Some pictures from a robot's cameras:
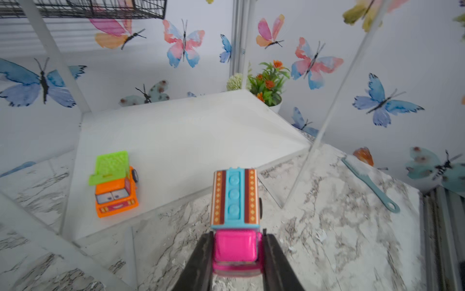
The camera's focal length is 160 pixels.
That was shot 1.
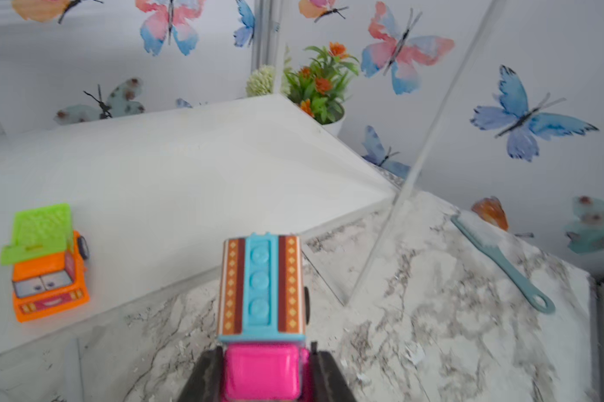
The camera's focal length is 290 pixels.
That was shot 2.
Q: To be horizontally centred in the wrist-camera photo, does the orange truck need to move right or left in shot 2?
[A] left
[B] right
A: [B]
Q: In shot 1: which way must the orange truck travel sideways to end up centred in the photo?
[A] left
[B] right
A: [B]
